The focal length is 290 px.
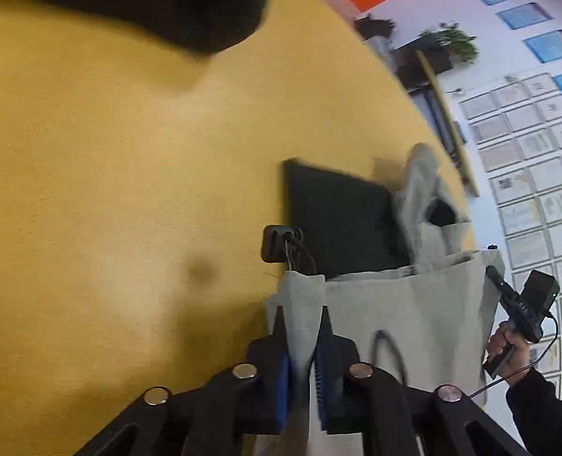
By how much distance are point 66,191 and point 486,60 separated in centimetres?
316.3

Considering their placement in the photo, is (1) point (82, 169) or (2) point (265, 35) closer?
(1) point (82, 169)

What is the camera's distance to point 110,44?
0.415 ft

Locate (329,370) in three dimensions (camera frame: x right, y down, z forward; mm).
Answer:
(14, 43, 79)

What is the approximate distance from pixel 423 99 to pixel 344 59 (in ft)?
7.31

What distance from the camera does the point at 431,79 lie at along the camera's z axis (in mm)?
1980

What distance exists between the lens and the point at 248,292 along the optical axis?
15.8cm

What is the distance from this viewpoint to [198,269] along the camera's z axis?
141mm

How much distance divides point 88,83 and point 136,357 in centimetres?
14.1

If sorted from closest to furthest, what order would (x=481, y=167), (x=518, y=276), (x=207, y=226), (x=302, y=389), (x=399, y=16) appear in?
(x=302, y=389) < (x=207, y=226) < (x=518, y=276) < (x=481, y=167) < (x=399, y=16)

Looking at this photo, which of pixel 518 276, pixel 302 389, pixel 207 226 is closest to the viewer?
pixel 302 389

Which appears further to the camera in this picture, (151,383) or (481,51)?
(481,51)

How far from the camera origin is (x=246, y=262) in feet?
0.54

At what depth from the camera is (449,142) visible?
179.1 centimetres

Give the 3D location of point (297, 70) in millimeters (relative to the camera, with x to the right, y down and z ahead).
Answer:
(15, -168, 274)

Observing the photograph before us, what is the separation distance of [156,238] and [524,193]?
7.387 ft

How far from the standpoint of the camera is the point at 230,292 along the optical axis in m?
0.15

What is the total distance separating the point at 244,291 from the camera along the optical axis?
0.16 metres

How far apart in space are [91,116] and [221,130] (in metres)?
0.09

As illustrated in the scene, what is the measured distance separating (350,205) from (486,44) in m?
3.19

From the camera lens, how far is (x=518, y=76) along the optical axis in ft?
5.32

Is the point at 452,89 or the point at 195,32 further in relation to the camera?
the point at 452,89

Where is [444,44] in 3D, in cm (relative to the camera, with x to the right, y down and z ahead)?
(151.9, -180.1, 201.2)
